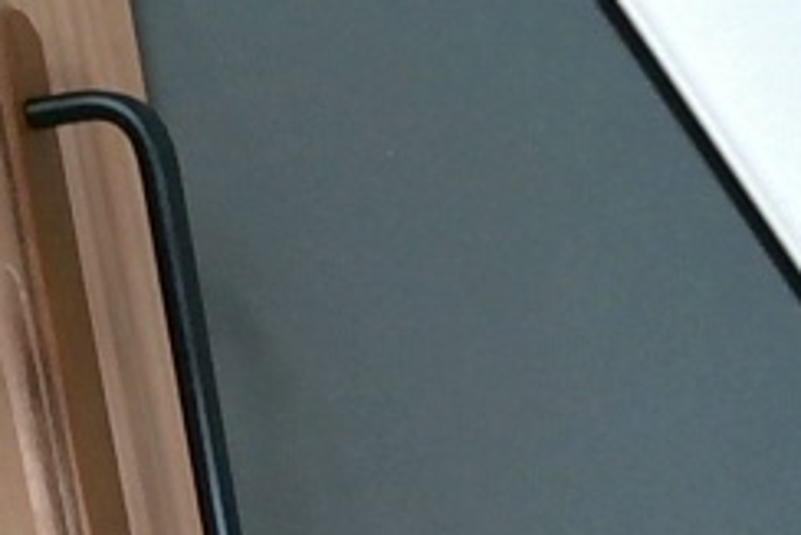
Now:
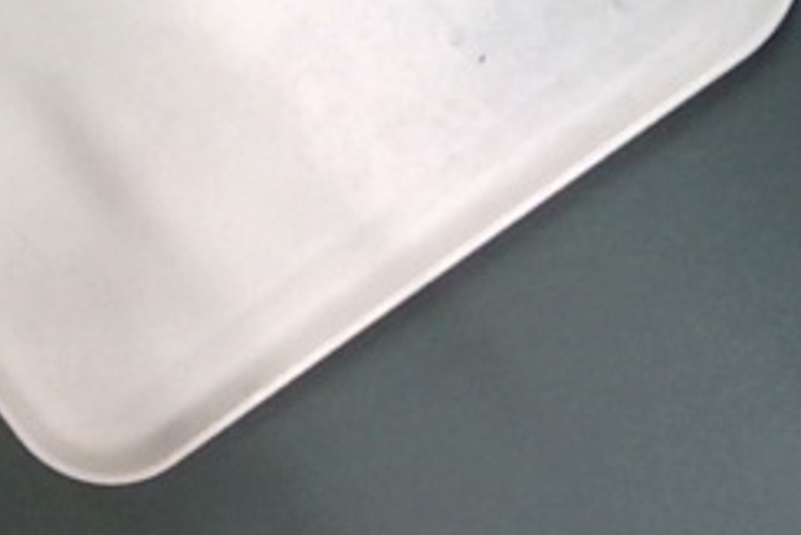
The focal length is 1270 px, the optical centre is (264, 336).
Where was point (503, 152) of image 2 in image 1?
out of view
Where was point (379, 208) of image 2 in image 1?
out of view
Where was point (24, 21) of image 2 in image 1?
out of view
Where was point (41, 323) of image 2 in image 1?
out of view
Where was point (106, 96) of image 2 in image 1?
out of view
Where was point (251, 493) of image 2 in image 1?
out of view
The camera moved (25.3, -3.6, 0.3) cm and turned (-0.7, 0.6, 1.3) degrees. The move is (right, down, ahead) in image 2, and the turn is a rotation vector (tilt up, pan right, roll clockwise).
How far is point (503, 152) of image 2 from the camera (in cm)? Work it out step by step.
In image 1: out of view, so can't triangulate
Depth ≈ 36.2 cm
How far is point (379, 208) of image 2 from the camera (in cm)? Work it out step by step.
In image 1: out of view, so can't triangulate
Depth ≈ 37.0 cm
